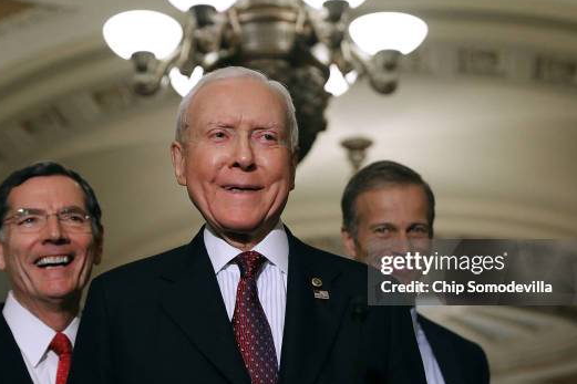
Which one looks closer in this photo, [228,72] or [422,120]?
[228,72]

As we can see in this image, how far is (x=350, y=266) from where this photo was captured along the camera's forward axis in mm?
1775

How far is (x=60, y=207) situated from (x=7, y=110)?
4961 millimetres

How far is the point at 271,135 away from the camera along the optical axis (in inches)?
67.3

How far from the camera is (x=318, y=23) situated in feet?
15.1

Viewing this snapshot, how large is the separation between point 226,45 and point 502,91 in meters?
3.24

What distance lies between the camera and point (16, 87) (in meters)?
6.82

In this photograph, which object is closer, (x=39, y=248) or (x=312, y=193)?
(x=39, y=248)

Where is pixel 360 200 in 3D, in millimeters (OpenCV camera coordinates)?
(177, 22, 2556)

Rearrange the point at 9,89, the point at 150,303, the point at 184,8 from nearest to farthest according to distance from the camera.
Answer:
the point at 150,303 < the point at 184,8 < the point at 9,89

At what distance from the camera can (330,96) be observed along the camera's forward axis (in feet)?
15.3

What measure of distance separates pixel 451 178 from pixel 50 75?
142 inches

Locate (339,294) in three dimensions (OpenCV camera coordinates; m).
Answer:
(0.08, 0.17, 1.72)

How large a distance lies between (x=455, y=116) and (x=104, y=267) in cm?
354

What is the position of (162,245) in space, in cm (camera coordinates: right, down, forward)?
(-115, 48, 949)

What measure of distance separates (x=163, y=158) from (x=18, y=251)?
6.06m

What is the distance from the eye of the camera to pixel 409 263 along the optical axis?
192 centimetres

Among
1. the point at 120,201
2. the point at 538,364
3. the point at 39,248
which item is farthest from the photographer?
the point at 538,364

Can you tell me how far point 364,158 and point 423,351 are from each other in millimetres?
5923

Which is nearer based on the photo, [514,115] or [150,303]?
[150,303]

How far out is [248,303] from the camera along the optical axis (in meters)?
1.66

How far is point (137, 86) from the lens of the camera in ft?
15.1

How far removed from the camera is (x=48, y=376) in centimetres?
216
